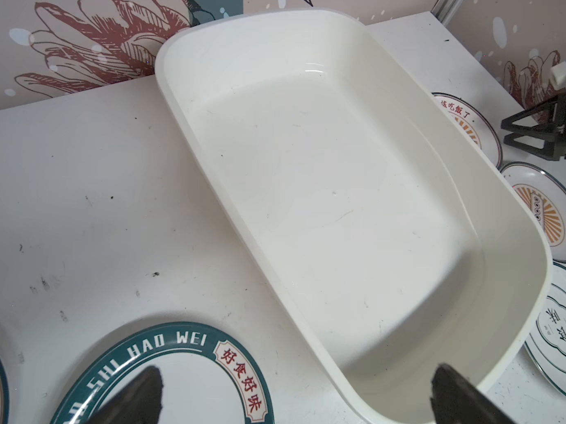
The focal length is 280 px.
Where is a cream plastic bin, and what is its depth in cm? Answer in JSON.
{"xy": [395, 241], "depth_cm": 38.4}
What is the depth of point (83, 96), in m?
0.36
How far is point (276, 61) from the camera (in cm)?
42.6
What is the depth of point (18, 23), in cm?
29.2
